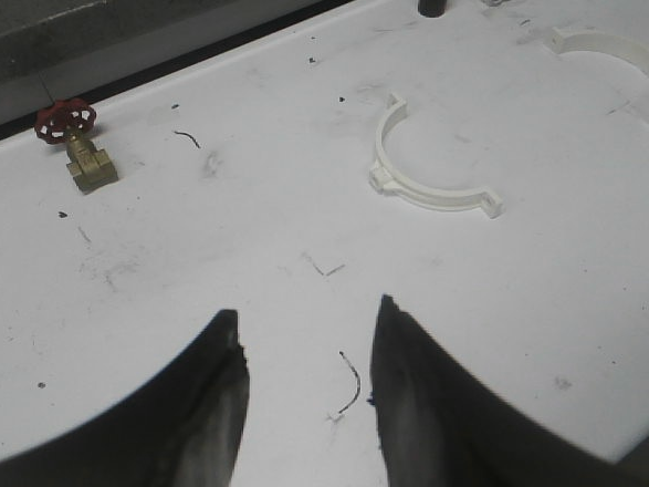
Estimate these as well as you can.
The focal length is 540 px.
Guess how far the spot at pixel (96,402) is from the lens. Roughly is fine.
Answer:
36 cm.
20 cm: is the spot at pixel (402,235) farther than that from the camera? True or false?
Answer:
True.
Could you figure out which of the spot at pixel (171,325) and the spot at pixel (165,470) is farther away?
Answer:
The spot at pixel (171,325).
What is the depth value of the spot at pixel (414,455)? Roughly is fine.
Answer:
9 cm.
